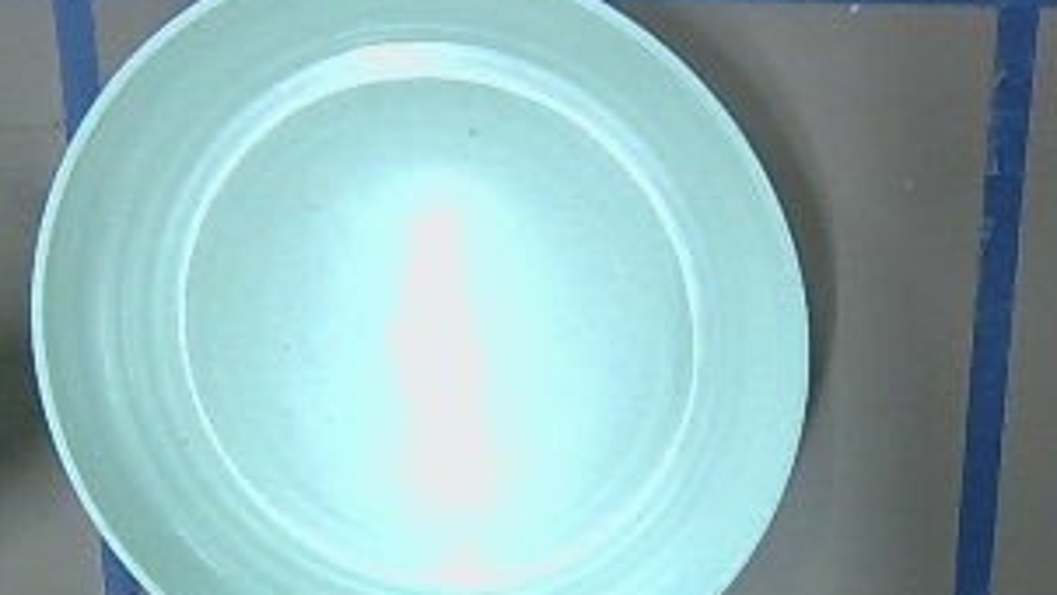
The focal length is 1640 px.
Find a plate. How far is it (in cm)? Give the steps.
Location: (421, 295)
Edges: (33, 332), (806, 332)
Apparent size = 806 - 33 = 773 px
True size ~ 19.5 cm
Distance = focal length * true size / apparent size = 1640 * 19.5 / 773 = 41.4 cm
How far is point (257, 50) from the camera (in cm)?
40.0
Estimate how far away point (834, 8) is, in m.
0.406
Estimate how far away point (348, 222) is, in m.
0.422
